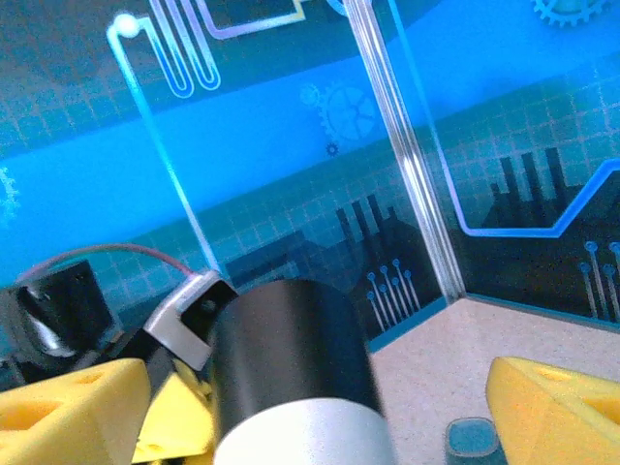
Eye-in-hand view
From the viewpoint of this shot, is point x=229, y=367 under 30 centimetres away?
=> yes
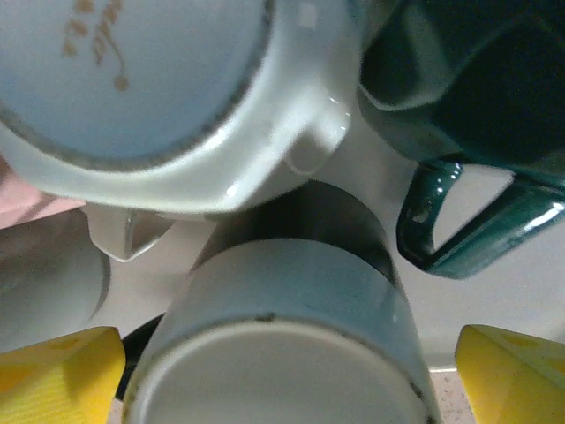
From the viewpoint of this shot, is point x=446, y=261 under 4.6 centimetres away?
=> no
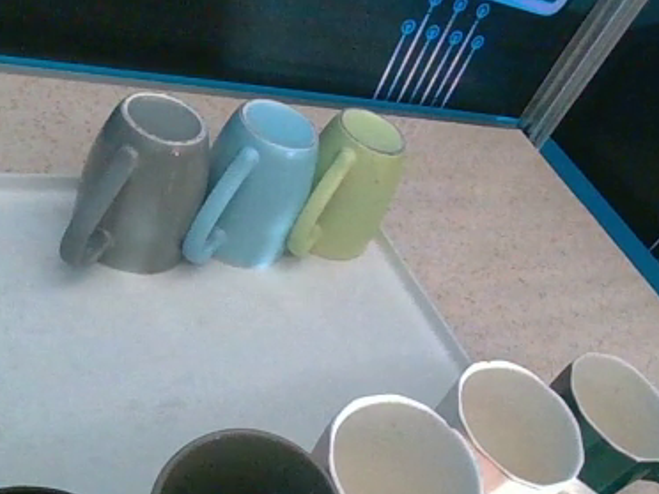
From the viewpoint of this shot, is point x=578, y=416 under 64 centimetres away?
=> yes
